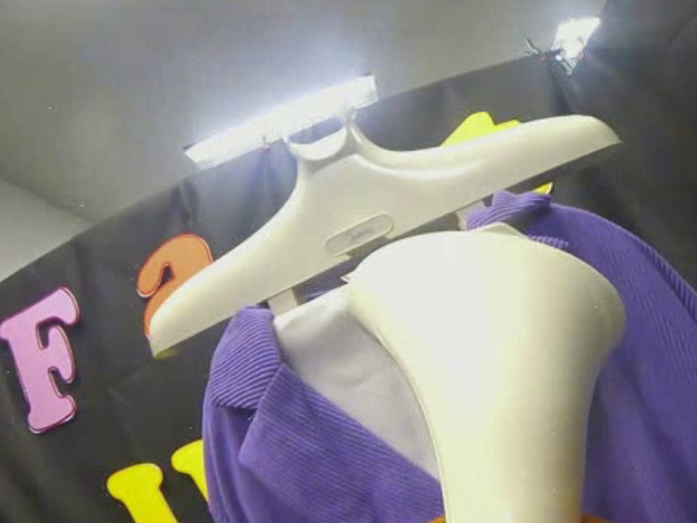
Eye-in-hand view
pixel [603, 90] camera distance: 38.5 inches.
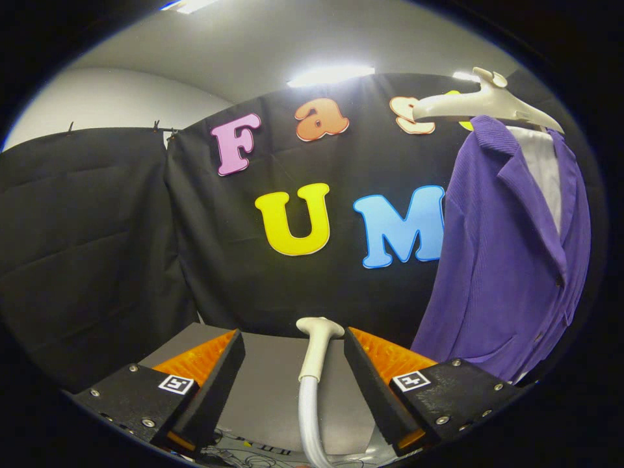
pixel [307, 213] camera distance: 32.9 inches.
